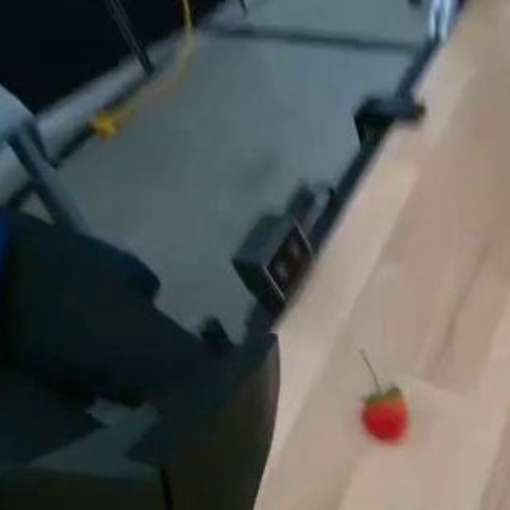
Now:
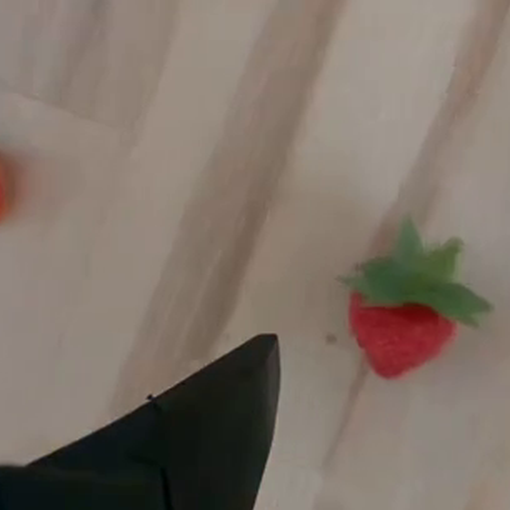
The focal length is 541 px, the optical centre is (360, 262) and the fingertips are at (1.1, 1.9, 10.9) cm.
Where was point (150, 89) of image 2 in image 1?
[476, 371]
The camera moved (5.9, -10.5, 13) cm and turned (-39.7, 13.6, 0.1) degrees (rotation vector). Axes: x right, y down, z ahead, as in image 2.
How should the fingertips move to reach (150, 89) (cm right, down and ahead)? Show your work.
In image 1: (476, 371)
Lens distortion: small
With the camera's turn undone = (476, 371) rotated by (39.7, -13.6, -0.1) degrees = (346, -30)
Parallax in x = 346 - 150 = 196 px
Pixels from centre = 346 - 360 = -14 px
Depth = (focal length · move right - pixels from centre · move ahead) / parallax = (541 · 5.9 - (-14) · 13) / 196 = (3191.9 - (-182)) / 196 = 3373.9 / 196 = 17.2 cm
Right of the camera = (x - centre x) · depth / focal length = (150 - 360) · 17.2 / 541 = -6.7 cm
Down from the camera = (y - centre y) · depth / focal length = (89 - 262) · 17.2 / 541 = -5.5 cm
From the fingertips = (right, down, depth) - fingertips = (-6.7, -5.5, 17.2) - (1.1, 1.9, 10.9) = (-7.8, -7.4, 6.3) cm
Would the fingertips close on that exact spot? no
